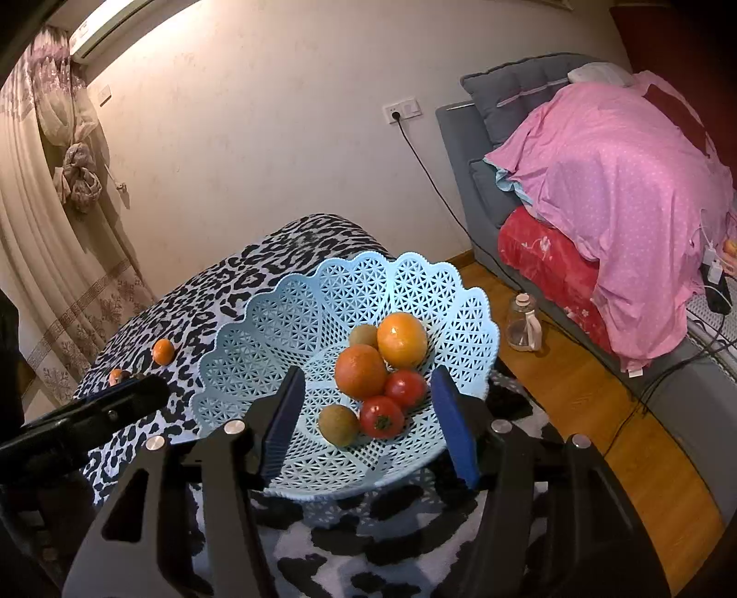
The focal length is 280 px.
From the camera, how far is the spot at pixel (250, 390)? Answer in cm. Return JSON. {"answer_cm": 21.4}
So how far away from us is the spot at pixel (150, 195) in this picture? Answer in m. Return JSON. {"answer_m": 1.016}
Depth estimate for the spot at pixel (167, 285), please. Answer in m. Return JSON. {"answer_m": 1.243}
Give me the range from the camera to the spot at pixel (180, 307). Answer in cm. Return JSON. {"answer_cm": 50.5}
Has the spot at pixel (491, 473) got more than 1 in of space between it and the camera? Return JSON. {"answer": true}
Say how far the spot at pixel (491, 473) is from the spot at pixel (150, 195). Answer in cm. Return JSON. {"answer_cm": 154.7}
